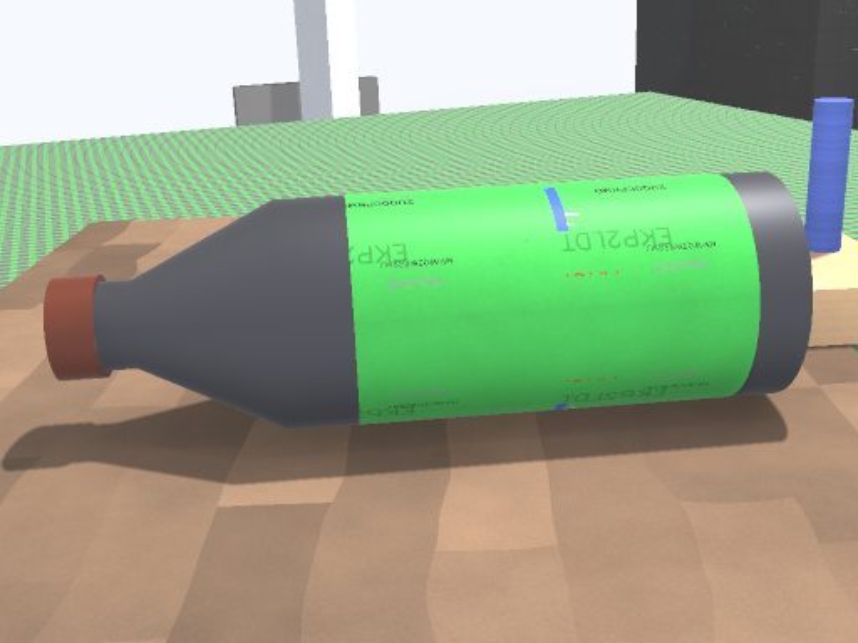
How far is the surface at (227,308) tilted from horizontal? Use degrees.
70

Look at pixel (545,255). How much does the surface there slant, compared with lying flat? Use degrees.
52

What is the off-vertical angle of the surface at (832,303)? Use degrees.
0

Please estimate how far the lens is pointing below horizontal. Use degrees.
19

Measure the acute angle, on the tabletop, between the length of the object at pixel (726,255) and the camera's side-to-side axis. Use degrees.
6

